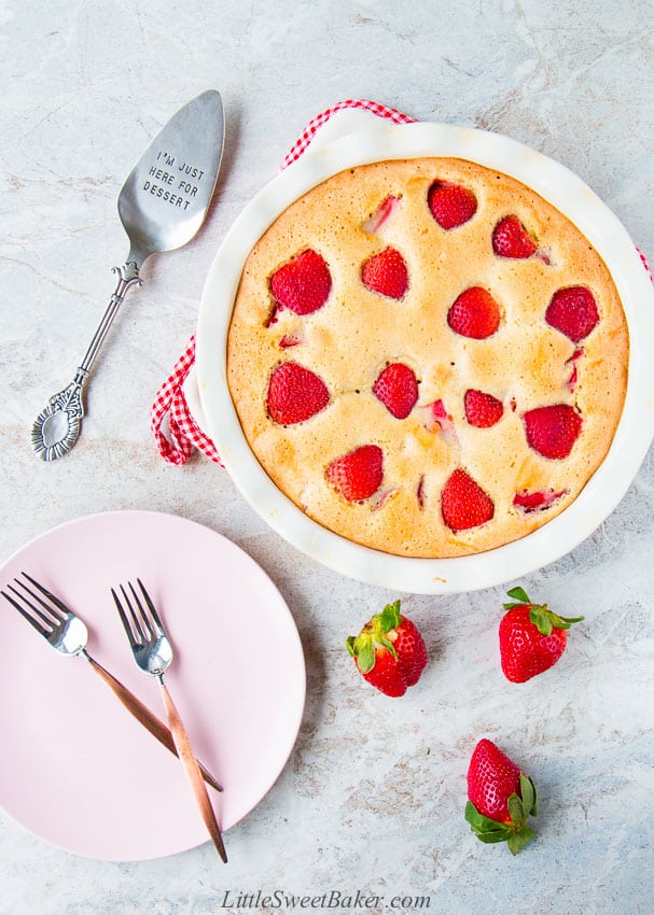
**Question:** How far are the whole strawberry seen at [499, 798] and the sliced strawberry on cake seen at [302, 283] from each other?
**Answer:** 33.6 cm

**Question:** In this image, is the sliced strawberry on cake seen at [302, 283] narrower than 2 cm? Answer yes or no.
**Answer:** No

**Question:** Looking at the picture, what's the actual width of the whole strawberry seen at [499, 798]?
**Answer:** 4.4 cm

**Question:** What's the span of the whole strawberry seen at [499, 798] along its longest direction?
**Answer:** 7.2 cm

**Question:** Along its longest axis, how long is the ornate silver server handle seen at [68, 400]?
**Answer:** 13.5 cm

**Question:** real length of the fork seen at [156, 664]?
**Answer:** 18.1 cm

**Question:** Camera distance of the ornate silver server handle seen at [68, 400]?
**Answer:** 75.4 cm

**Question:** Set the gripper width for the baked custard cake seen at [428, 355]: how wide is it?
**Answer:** 22.1 cm

